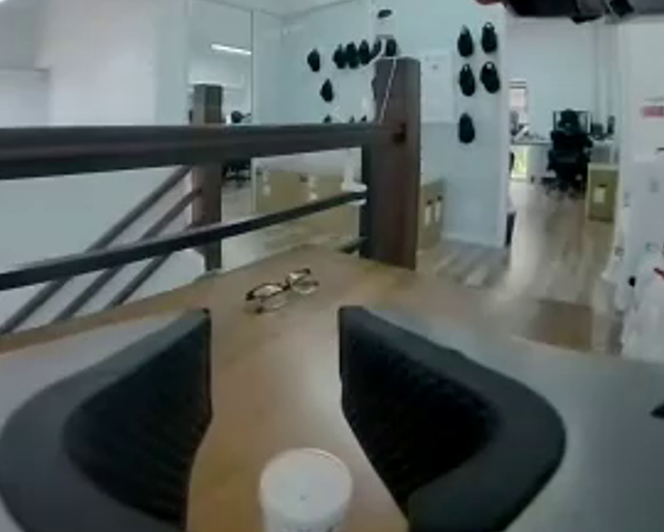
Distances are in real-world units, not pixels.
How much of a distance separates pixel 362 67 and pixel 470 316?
11.057 feet

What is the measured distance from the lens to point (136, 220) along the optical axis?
2032mm

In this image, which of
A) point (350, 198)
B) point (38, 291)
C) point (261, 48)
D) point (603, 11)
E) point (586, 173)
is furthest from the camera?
point (586, 173)

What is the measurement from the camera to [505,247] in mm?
3235

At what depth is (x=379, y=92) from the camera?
4.451ft

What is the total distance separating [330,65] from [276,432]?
3.845 metres

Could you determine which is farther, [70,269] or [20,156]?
[70,269]

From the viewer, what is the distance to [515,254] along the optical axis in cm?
302.9

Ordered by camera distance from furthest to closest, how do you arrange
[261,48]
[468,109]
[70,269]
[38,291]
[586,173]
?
[586,173] > [261,48] > [468,109] > [38,291] > [70,269]

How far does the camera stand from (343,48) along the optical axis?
3368 millimetres

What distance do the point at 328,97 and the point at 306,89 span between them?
0.318 m

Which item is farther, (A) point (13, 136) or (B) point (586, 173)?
(B) point (586, 173)

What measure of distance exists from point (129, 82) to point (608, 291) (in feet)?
13.829

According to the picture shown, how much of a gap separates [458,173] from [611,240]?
5.208 ft

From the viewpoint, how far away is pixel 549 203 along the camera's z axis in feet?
15.802

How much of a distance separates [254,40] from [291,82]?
0.652m

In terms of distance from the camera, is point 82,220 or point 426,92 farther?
point 426,92

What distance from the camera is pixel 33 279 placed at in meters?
0.512

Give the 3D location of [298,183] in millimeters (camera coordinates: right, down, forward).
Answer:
(-328, -817, 3709)

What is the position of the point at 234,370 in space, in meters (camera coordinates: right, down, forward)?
(-0.117, 0.134, 0.475)

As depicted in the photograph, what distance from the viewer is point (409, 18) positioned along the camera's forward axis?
2.896m

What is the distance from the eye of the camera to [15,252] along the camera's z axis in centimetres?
155.2

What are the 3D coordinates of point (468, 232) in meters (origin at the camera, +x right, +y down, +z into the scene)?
(1.218, -0.253, 3.346)
